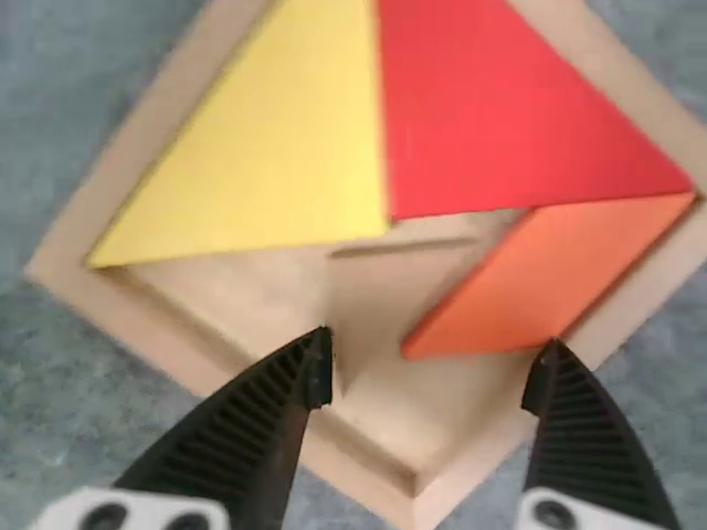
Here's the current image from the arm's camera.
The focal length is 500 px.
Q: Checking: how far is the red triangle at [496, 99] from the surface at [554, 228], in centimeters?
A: Around 3.2 centimetres.
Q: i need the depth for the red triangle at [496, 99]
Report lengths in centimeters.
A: Around 11.1 centimetres.
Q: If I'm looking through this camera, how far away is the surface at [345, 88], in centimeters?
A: Around 11.2 centimetres.
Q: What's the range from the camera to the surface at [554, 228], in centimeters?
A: Around 11.6 centimetres.
